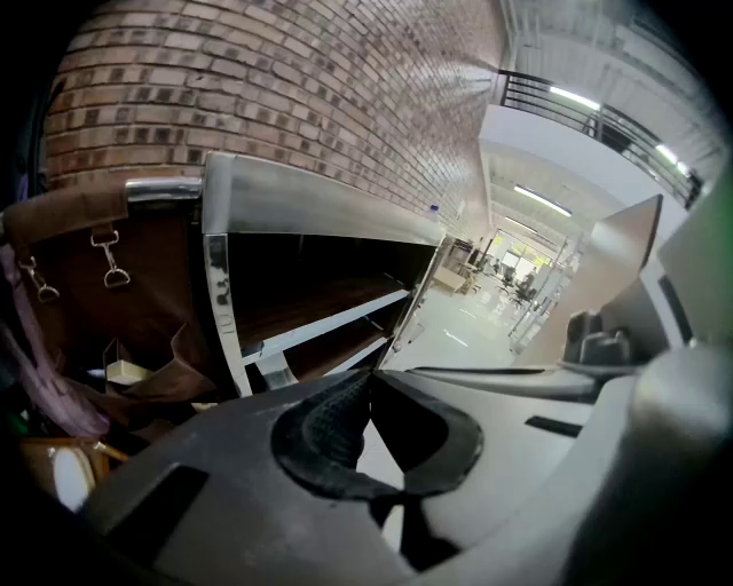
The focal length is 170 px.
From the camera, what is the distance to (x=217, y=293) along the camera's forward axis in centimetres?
17.0

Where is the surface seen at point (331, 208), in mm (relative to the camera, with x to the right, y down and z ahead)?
(-52, -116, 231)

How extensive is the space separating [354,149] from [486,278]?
16.098 ft

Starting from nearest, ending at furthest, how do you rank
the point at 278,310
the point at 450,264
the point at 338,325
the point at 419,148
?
the point at 278,310
the point at 338,325
the point at 419,148
the point at 450,264

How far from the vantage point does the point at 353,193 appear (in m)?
0.246

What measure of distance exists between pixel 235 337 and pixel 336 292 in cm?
36.9

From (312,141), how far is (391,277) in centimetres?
70.5

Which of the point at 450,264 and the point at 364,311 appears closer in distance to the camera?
the point at 364,311

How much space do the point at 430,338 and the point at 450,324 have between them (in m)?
0.701

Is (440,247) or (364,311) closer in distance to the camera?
(364,311)

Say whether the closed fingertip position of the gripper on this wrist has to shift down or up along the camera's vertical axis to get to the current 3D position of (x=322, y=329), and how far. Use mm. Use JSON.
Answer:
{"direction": "down", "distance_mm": 45}

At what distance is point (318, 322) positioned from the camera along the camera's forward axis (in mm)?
413

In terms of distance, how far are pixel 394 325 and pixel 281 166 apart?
0.870 meters

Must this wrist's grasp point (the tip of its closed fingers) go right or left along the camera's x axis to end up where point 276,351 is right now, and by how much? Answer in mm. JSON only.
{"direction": "left", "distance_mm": 197}

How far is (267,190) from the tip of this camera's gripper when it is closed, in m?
0.206

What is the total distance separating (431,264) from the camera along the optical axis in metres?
0.772

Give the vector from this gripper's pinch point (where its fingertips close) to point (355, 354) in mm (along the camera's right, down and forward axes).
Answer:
(-63, 235, 631)

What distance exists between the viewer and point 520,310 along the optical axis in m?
3.624

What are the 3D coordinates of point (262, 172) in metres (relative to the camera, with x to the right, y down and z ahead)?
(-0.111, -0.124, 0.144)

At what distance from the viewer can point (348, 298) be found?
0.555 metres

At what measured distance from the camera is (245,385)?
26.6 centimetres

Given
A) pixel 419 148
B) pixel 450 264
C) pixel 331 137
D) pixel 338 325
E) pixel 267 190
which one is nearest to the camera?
pixel 267 190

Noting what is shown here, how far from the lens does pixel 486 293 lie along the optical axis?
13.372 ft

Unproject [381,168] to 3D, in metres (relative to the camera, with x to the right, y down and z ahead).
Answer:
(0.083, -0.721, 0.903)

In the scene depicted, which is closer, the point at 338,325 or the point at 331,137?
the point at 338,325

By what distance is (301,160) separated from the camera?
22.75 inches
